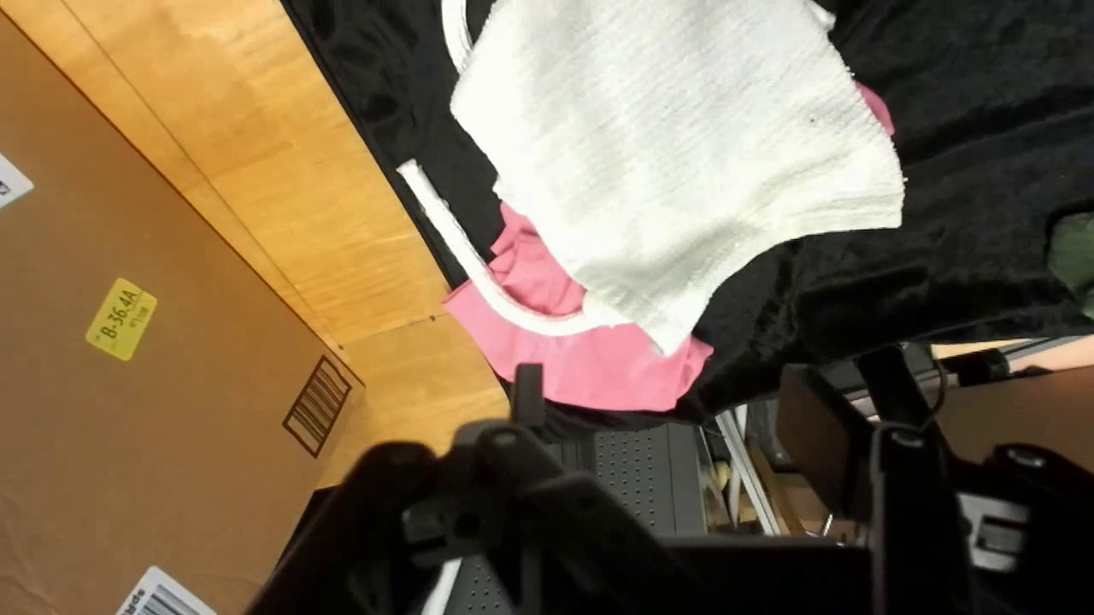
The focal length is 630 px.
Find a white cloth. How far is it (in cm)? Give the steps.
Pixel: (673, 129)
Opposite edges: (525, 214), (825, 38)
Span in the image = √((825 − 525)² + (214 − 38)²) = 348 px
Real span ≈ 17.1 cm
Distance from the camera = focal length × real span / span in the image = 630 × 17.1 / 348 = 31.0 cm
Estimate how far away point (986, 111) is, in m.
0.34
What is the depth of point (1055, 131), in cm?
34.6
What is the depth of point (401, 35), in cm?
35.5
